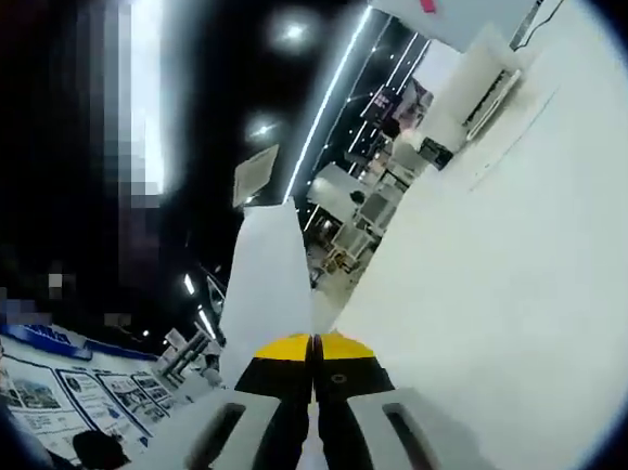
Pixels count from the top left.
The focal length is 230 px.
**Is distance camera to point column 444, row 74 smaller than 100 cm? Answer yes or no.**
yes

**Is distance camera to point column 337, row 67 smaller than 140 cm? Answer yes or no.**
no

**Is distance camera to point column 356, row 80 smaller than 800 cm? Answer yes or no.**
yes

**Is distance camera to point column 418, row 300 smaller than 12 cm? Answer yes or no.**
no

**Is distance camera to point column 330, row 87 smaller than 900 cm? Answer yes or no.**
yes

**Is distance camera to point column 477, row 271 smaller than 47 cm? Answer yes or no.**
yes

